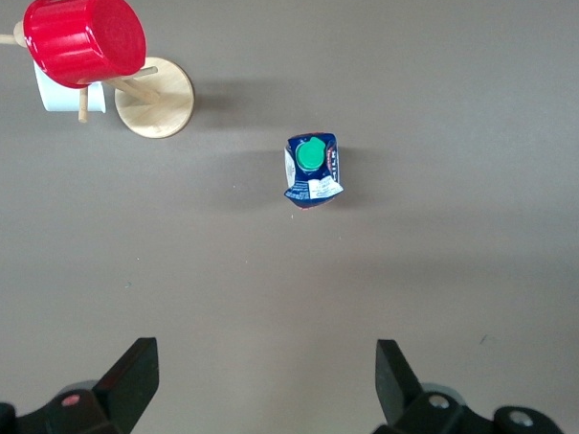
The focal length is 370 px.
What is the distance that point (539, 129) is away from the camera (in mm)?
590

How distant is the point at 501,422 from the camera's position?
0.09m

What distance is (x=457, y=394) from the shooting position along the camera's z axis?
654 millimetres

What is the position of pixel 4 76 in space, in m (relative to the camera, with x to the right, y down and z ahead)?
(-0.458, -0.226, 0.595)

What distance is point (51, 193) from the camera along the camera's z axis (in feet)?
2.03

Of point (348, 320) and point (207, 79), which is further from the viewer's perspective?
point (348, 320)

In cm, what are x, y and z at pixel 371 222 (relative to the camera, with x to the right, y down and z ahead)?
(13.7, 1.0, 61.6)

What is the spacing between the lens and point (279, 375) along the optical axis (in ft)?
2.15

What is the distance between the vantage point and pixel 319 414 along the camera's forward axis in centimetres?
66.6

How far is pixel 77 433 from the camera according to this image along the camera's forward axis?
86mm

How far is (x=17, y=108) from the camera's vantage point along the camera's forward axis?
0.60m

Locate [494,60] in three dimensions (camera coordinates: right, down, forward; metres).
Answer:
(0.320, -0.244, 0.578)

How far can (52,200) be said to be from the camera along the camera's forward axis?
621mm

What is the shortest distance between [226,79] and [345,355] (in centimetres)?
50.6

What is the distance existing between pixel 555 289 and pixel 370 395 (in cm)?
36.6

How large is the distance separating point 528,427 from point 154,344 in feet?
0.43

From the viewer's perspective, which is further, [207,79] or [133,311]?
[133,311]

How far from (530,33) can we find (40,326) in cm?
94.9

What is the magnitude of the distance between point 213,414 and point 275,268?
0.30 m

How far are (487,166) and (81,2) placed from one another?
58.1 cm
